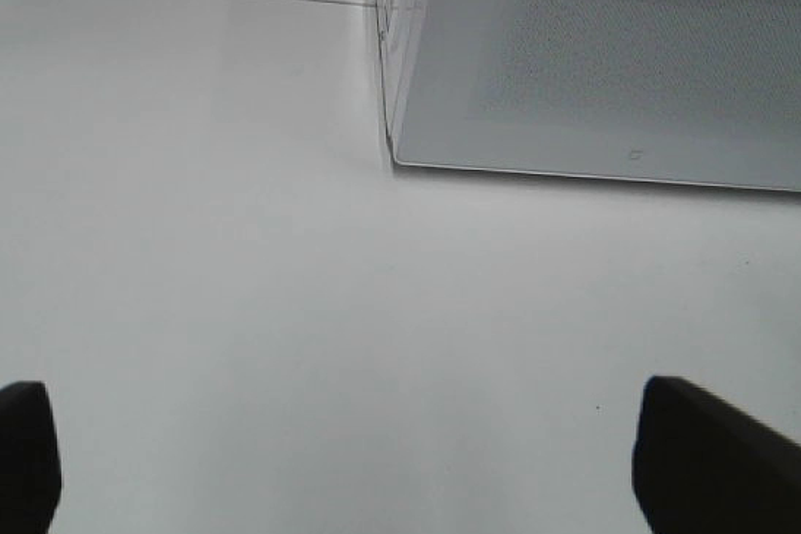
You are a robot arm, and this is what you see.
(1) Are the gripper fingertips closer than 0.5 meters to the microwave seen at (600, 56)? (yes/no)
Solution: Yes
